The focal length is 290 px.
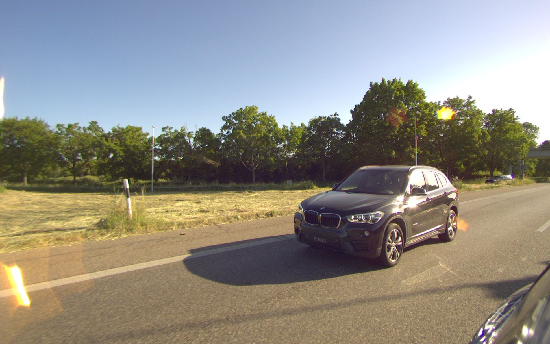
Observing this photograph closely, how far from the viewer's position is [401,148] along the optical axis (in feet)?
150

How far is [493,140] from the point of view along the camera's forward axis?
172ft

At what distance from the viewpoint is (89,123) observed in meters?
54.1

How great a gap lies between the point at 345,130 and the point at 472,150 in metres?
25.5

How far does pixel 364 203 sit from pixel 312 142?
4506 centimetres

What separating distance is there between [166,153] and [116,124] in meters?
9.42

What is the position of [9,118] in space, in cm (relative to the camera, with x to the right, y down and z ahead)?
(-5090, -980, 5426)

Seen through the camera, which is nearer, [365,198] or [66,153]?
[365,198]

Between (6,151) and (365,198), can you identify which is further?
(6,151)

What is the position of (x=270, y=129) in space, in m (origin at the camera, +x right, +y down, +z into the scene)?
(-0.82, -7.37, 52.31)

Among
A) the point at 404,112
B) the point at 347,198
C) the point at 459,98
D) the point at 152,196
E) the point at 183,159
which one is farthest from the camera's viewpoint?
the point at 459,98

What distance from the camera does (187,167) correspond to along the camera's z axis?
55.0 metres

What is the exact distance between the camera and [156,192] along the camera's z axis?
33.8 metres

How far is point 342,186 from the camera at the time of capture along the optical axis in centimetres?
636

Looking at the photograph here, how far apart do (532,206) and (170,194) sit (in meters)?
28.3

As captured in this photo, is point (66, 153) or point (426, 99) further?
point (66, 153)

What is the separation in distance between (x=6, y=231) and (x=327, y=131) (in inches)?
1665

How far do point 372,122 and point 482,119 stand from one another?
2022 cm

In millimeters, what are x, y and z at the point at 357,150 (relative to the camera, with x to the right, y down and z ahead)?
(13764, -3479, 47822)

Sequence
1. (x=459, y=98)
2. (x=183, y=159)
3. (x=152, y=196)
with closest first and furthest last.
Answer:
(x=152, y=196), (x=183, y=159), (x=459, y=98)

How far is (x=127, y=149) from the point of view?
4924cm

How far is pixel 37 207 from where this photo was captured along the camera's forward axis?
56.4 feet

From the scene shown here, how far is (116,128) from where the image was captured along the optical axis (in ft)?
164
